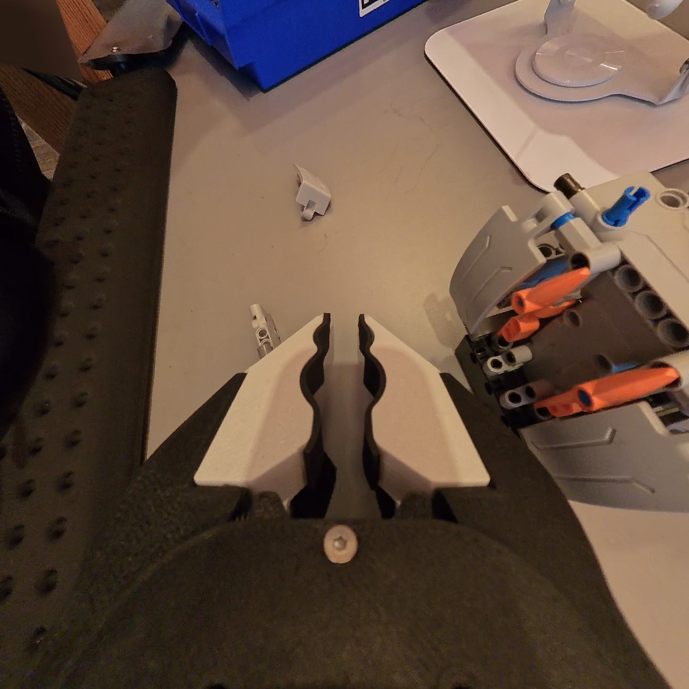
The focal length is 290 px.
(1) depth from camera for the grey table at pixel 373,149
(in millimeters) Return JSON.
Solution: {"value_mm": 236}
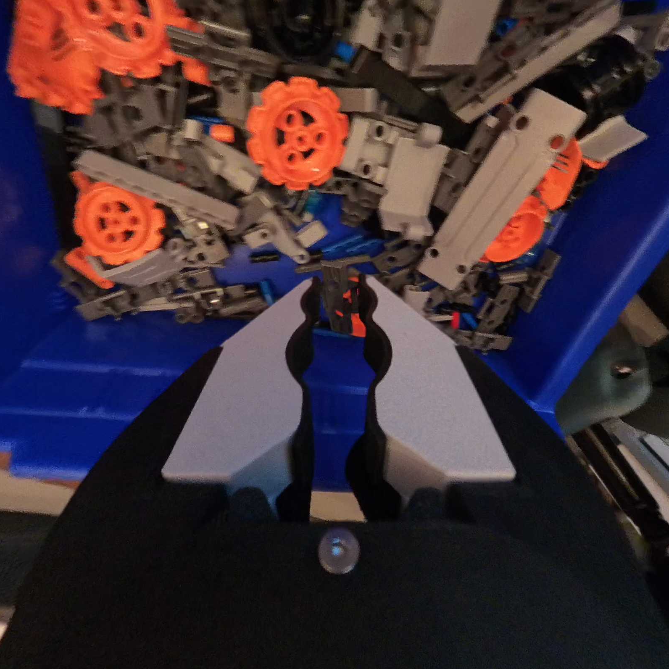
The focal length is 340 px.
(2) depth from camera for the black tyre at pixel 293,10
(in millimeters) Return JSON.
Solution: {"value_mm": 110}
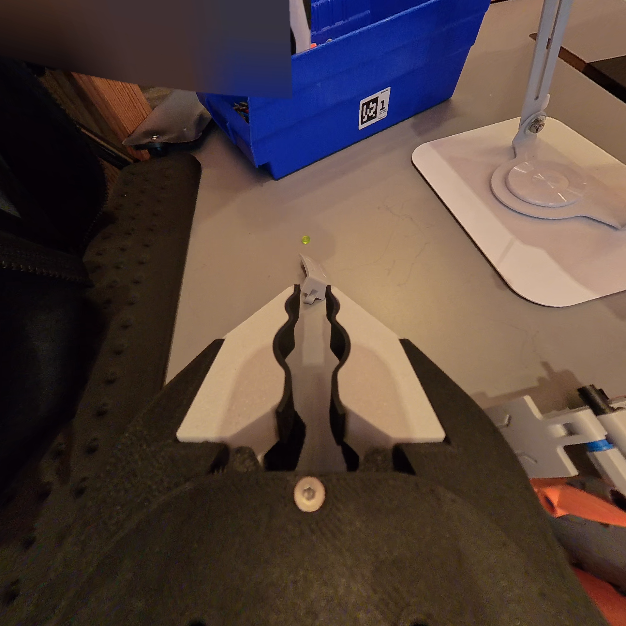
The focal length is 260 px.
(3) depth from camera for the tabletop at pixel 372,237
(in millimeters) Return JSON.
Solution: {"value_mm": 248}
